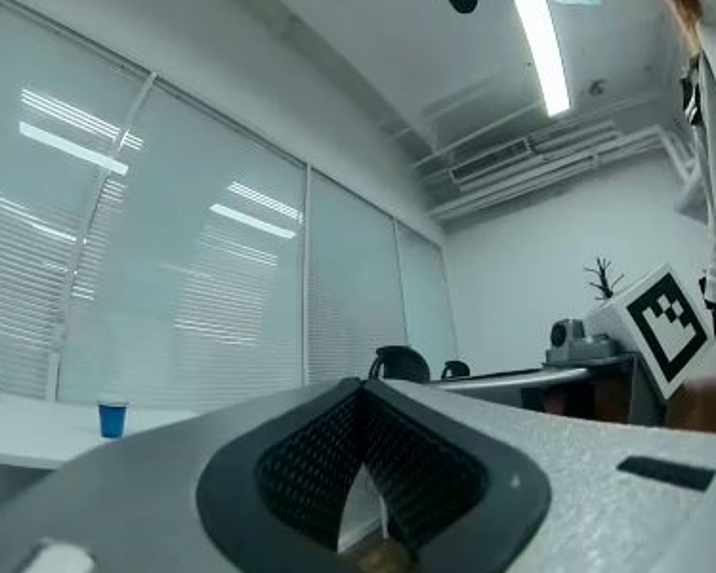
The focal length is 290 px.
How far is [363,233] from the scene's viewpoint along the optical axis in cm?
226.8

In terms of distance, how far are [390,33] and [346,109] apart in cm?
83.7

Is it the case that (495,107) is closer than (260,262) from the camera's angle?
No

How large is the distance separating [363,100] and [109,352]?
292.7 centimetres

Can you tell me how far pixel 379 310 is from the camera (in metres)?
2.20

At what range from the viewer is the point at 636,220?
2.39m

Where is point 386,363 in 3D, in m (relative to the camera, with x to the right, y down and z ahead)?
(0.111, 0.308, 1.148)

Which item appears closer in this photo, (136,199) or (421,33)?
(136,199)

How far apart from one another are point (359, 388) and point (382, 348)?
1101 millimetres

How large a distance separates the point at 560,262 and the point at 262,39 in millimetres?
3685

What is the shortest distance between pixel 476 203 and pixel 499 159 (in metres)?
0.64

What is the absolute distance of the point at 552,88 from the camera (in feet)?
5.56

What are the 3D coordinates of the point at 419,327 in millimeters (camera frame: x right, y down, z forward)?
(556, 384, 2647)

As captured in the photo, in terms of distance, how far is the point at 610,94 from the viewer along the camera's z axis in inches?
82.17

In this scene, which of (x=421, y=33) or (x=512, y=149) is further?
(x=512, y=149)

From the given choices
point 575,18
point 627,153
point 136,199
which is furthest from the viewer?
point 627,153

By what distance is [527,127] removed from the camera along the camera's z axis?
276.5 centimetres

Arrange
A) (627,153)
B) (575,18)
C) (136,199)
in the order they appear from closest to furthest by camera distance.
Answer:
(136,199) < (575,18) < (627,153)

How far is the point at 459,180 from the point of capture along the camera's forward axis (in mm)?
3049

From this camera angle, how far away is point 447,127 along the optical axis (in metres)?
2.85

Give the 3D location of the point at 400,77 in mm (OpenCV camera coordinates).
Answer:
(388, -1930, 2240)

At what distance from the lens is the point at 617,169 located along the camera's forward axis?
8.415 ft

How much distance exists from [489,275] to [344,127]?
2.40m
